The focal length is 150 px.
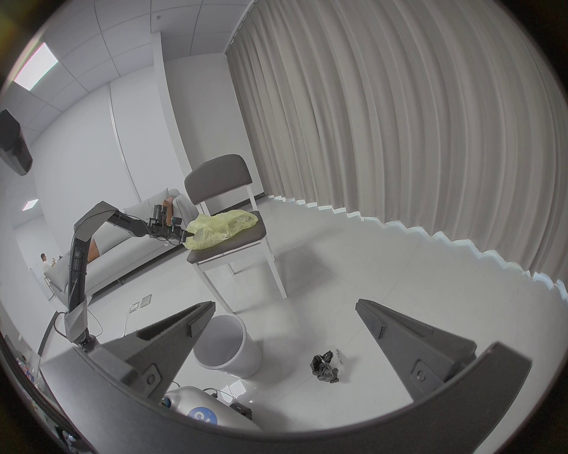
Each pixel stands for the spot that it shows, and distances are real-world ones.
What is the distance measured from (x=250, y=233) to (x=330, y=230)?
880 millimetres

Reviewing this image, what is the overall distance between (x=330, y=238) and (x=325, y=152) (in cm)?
82.5

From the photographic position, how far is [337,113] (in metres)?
1.045

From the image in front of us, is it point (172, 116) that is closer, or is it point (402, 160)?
point (402, 160)

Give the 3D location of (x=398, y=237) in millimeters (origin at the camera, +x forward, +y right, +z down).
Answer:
(980, 859, 79)

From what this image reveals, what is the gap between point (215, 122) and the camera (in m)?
2.111

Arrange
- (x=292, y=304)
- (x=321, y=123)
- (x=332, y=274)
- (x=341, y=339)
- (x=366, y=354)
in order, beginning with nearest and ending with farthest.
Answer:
1. (x=366, y=354)
2. (x=341, y=339)
3. (x=292, y=304)
4. (x=332, y=274)
5. (x=321, y=123)

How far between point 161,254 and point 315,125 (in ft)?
7.960

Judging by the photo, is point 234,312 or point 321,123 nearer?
point 234,312

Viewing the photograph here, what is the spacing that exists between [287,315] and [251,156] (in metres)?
2.635

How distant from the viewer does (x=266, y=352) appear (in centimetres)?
57.2

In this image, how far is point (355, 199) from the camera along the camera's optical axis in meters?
1.379

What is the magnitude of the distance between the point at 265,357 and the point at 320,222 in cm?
124.8

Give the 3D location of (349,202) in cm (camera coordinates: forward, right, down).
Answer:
(140.4, 64.2, -24.1)

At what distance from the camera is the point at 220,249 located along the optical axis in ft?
1.996

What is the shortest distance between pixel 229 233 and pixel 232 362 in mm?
495

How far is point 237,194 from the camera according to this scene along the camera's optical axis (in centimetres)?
267.5

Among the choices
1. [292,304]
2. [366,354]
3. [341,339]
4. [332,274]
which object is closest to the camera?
[366,354]

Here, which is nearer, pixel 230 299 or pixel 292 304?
pixel 292 304

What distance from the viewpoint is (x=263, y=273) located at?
3.496 ft

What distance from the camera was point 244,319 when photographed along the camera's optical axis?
754 millimetres

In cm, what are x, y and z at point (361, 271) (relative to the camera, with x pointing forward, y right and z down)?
(83.8, 46.6, 26.6)

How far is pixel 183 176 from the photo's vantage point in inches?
61.18
